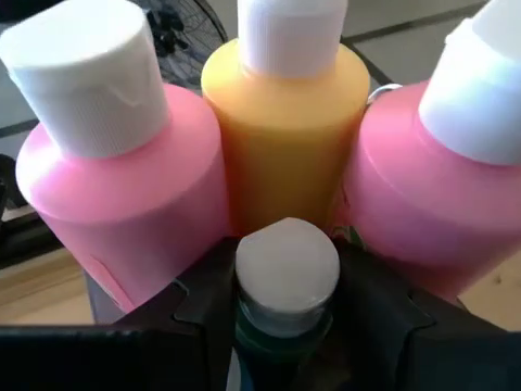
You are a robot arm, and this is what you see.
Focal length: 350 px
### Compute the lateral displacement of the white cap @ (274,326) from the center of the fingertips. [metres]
0.004 left

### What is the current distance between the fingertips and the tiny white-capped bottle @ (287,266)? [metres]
0.024

